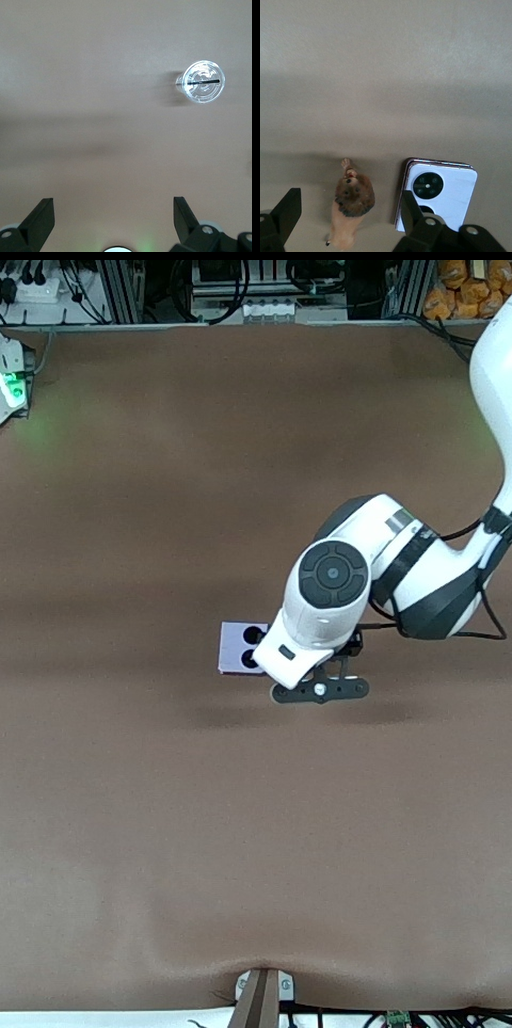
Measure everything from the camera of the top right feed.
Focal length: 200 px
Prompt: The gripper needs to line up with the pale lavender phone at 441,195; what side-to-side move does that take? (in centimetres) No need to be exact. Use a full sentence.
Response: The side-to-side move that centers the gripper on the pale lavender phone at 441,195 is 9 cm right.

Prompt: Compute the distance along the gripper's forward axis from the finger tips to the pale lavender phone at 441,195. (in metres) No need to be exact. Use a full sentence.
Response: The along-axis distance from the fingertips to the pale lavender phone at 441,195 works out to 0.05 m.

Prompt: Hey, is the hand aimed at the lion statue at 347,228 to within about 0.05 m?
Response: Yes.

